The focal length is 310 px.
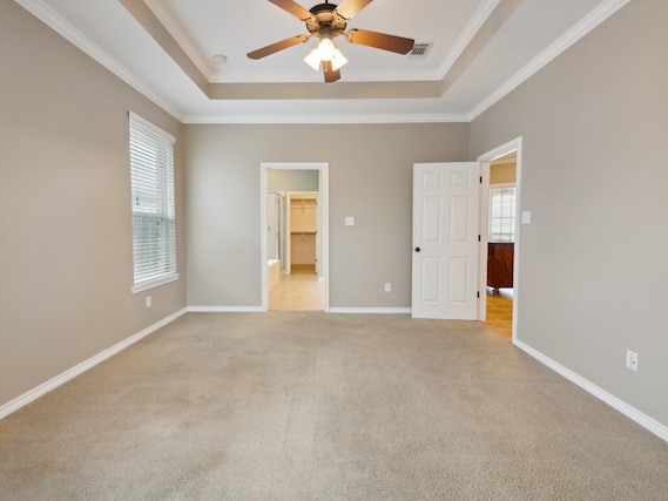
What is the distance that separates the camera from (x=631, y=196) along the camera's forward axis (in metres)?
2.03

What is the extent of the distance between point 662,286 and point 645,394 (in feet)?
2.17

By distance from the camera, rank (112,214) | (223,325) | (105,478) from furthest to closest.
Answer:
(223,325), (112,214), (105,478)

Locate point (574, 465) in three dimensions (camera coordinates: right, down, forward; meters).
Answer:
(1.17, 1.05, 1.59)

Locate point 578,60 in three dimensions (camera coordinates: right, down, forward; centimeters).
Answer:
(182, -142, 243)

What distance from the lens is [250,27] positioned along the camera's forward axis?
2.67 m

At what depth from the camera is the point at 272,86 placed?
3.54m

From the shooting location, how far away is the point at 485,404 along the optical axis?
212 centimetres

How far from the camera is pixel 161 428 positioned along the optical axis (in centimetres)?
177

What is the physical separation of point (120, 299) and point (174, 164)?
185 cm

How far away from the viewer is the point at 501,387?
2.35 meters

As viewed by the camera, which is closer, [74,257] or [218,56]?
[74,257]

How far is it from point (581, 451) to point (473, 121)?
12.0 ft

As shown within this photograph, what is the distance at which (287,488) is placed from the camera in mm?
1384

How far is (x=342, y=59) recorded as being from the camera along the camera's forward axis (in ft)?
7.53

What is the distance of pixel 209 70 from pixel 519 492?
13.8 feet

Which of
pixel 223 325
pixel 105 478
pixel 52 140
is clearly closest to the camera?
pixel 105 478

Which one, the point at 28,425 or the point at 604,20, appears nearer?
the point at 28,425

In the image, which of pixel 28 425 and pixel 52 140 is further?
pixel 52 140

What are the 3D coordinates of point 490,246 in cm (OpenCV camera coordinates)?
(269, -6, 556)

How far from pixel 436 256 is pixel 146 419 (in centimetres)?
343

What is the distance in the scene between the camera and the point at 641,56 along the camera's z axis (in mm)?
1972

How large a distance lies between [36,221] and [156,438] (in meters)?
1.66
